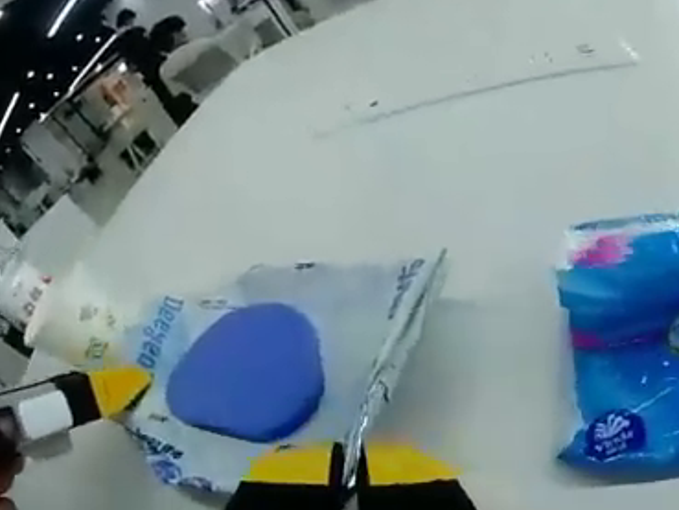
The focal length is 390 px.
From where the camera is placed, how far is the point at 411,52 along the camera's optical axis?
39.1 cm

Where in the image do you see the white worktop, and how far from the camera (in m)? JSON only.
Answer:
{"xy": [521, 137], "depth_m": 0.212}

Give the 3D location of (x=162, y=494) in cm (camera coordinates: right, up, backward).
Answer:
(-9.8, -13.0, -16.8)

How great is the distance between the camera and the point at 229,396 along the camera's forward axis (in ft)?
0.557

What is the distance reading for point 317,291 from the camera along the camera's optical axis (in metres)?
0.184

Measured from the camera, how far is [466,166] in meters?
0.219

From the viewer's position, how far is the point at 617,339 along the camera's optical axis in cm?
9.0

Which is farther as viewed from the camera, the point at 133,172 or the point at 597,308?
the point at 133,172

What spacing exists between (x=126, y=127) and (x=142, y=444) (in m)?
5.262

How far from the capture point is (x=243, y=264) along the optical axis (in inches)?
10.53

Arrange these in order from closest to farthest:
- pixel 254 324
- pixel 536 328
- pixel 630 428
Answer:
pixel 630 428 < pixel 536 328 < pixel 254 324

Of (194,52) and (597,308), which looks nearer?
(597,308)

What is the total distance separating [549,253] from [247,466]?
0.528 feet

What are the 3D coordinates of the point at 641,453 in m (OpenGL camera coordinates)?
(0.089, -0.057, -0.077)

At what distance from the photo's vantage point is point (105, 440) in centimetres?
22.2

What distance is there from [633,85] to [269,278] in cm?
27.1

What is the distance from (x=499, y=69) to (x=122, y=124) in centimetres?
528.8

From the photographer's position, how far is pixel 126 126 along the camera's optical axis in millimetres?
4333
